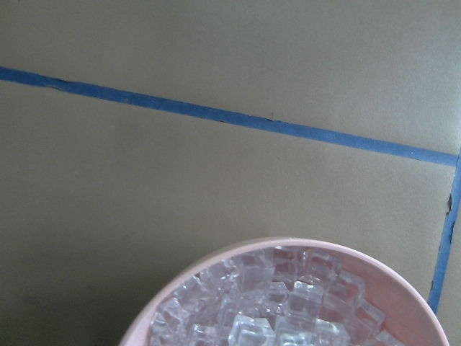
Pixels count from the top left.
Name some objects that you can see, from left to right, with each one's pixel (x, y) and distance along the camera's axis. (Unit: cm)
1. clear plastic ice cube: [169, 323]; 22.6 cm
2. clear plastic ice cube: [192, 294]; 22.4 cm
3. clear plastic ice cube: [207, 315]; 23.1 cm
4. clear plastic ice cube: [219, 277]; 22.2 cm
5. clear plastic ice cube: [227, 311]; 22.9 cm
6. clear plastic ice cube: [246, 331]; 22.3 cm
7. clear plastic ice cube: [249, 303]; 22.8 cm
8. clear plastic ice cube: [255, 270]; 22.6 cm
9. clear plastic ice cube: [276, 294]; 22.9 cm
10. clear plastic ice cube: [287, 261]; 23.0 cm
11. clear plastic ice cube: [289, 331]; 22.6 cm
12. clear plastic ice cube: [305, 300]; 23.0 cm
13. clear plastic ice cube: [318, 267]; 23.0 cm
14. clear plastic ice cube: [341, 299]; 23.4 cm
15. clear plastic ice cube: [366, 322]; 23.5 cm
16. pink bowl: [410, 318]; 20.9 cm

